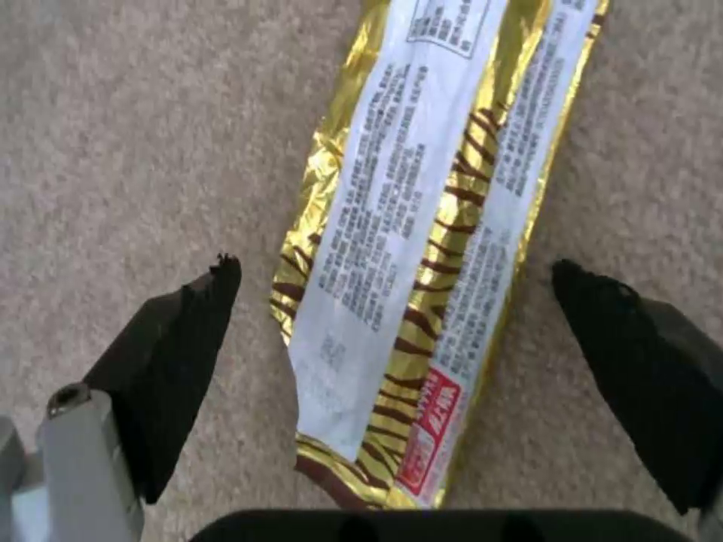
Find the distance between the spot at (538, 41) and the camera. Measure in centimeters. Its depth is about 10.6 cm.
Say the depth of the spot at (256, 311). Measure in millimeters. Approximately 141 mm.
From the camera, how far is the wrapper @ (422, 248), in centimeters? The camera is 10.8 cm from the wrapper @ (422, 248).
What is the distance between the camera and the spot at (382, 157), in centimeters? 11.1 cm or so.
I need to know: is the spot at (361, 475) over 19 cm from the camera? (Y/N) N.
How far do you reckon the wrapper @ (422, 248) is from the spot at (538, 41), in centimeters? It's about 5.6 cm.
